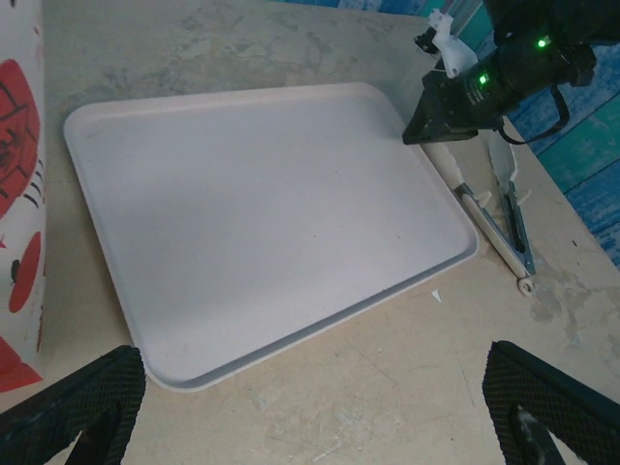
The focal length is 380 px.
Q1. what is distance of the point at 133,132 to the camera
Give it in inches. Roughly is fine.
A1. 14 in.

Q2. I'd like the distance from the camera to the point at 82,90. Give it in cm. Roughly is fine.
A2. 36 cm.

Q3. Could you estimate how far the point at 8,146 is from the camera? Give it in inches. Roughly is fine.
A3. 5 in.

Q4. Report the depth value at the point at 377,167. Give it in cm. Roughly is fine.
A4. 46 cm.

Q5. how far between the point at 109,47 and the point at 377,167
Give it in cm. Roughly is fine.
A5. 32 cm.

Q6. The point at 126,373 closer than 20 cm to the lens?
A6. Yes.

